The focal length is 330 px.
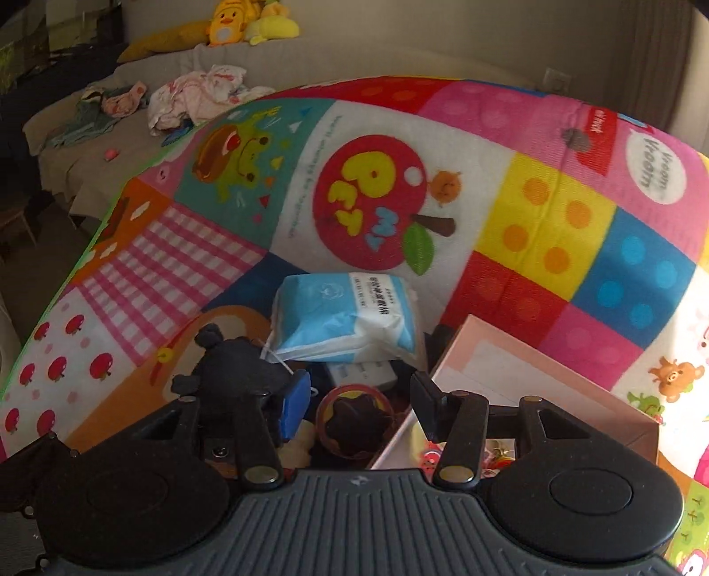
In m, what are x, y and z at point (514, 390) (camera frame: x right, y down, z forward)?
(0.125, 0.074, 0.240)

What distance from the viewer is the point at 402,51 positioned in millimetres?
708

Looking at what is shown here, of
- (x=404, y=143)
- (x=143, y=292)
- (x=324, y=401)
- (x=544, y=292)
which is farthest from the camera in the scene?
(x=143, y=292)

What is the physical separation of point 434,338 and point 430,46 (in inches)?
38.66

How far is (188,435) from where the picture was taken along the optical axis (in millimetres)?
65

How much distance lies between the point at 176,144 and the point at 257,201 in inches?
9.13

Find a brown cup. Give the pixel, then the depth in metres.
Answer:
(356, 420), 0.189 metres

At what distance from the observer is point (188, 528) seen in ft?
0.125

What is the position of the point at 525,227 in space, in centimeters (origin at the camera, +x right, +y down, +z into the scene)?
(13.6, -5.9, 24.3)

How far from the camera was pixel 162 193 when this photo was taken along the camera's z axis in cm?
41.4

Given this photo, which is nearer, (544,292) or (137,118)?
(544,292)

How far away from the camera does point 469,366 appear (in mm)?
257

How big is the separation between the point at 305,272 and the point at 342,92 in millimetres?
211

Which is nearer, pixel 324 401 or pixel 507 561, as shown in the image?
pixel 507 561

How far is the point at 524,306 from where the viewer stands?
0.877ft

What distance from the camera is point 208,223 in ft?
1.265

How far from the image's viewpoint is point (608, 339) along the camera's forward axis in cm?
23.6

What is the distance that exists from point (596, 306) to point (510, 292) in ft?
0.269
